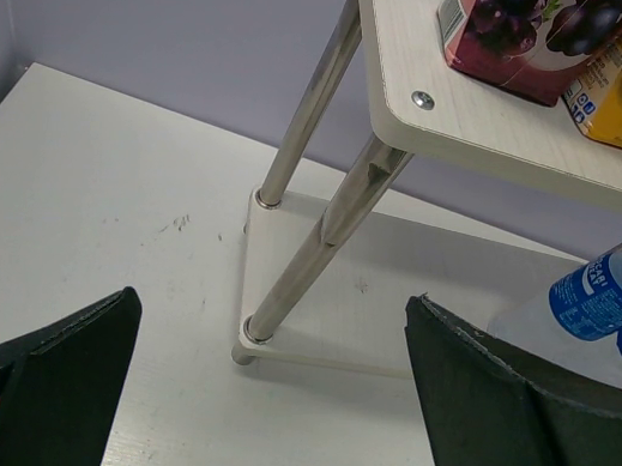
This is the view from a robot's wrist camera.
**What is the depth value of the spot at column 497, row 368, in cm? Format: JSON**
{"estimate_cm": 8.8}

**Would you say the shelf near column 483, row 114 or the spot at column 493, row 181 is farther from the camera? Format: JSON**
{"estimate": "spot at column 493, row 181"}

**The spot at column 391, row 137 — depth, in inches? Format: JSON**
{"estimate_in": 8.6}

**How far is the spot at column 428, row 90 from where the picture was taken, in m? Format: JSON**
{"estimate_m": 0.232}

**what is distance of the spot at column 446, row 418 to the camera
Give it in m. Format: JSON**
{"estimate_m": 0.112}

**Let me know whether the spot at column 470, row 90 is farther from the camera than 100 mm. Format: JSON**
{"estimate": true}

